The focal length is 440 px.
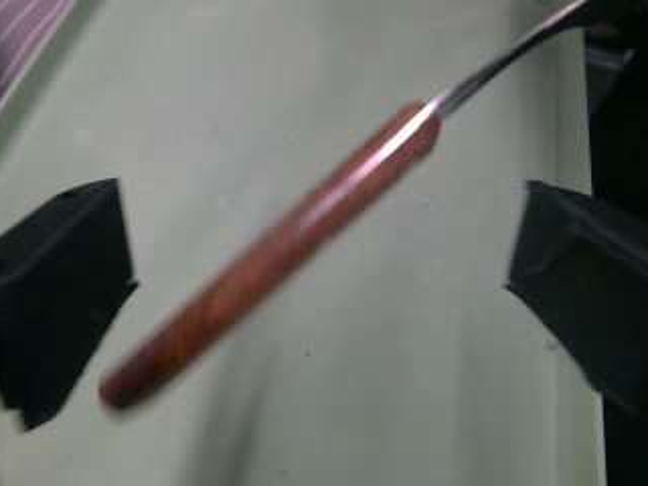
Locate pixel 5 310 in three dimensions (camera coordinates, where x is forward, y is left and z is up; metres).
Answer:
(0.059, 0.046, -0.010)

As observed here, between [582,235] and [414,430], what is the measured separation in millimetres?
118

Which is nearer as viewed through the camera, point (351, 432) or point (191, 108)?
point (351, 432)

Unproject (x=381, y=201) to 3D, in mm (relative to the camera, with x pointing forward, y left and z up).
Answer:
(206, -26, 19)

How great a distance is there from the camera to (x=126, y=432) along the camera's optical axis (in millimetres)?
151

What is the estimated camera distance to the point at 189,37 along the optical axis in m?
0.23

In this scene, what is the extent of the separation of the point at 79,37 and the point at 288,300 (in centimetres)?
17.1

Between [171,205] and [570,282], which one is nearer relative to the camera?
[570,282]

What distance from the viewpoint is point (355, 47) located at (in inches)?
9.57

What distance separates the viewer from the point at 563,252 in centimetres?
7.9

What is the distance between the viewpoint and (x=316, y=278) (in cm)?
18.6

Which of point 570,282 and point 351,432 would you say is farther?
point 351,432

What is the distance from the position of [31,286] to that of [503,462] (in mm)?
171

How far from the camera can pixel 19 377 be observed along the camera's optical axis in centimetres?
6.3

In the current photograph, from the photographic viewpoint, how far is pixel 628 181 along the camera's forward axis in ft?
0.72

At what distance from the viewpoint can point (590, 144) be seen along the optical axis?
23.4 cm

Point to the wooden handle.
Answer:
(278, 252)

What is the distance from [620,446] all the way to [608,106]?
0.17 meters
